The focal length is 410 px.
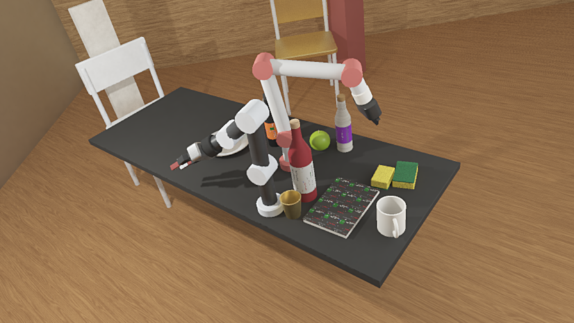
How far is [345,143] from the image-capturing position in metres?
1.570

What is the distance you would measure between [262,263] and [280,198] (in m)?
0.789

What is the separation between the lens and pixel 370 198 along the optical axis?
134.1 cm

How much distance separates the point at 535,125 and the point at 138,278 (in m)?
2.495

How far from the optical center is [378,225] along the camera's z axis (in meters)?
1.233

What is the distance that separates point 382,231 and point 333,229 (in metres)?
0.146

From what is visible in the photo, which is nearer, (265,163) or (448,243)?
(265,163)

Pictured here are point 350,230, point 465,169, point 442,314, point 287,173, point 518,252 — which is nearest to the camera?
point 350,230

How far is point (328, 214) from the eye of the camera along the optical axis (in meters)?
1.313

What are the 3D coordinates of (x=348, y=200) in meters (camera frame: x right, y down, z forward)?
(0.204, 0.130, 1.349)

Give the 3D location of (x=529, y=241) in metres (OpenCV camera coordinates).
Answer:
(1.110, 0.365, 1.869)

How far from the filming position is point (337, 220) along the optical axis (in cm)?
128.4

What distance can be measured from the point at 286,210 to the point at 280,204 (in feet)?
0.165

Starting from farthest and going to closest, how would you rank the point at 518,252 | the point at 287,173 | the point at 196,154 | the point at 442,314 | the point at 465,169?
the point at 465,169 > the point at 518,252 > the point at 442,314 > the point at 287,173 > the point at 196,154

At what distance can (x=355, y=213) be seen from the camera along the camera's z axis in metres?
1.300

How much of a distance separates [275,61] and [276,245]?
3.523 ft

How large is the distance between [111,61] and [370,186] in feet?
5.565

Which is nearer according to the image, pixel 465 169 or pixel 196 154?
pixel 196 154

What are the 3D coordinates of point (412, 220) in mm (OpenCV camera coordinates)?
(386, 181, 1259)

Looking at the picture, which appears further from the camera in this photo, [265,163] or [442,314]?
[442,314]

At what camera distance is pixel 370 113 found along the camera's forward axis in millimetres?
1330

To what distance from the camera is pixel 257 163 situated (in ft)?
4.101

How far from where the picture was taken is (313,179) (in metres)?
1.363
